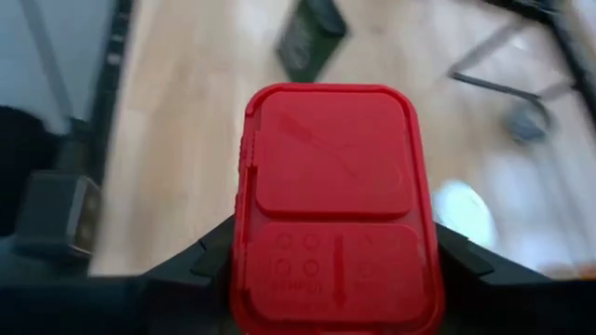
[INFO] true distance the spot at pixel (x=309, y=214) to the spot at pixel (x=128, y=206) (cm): 20.3
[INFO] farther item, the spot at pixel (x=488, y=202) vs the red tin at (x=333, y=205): spot at pixel (x=488, y=202)
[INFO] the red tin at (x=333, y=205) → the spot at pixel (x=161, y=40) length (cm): 28.3
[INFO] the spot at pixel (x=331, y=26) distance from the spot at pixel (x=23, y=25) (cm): 25.4
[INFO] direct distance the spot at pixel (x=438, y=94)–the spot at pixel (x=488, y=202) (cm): 15.5
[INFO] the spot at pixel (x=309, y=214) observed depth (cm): 7.2
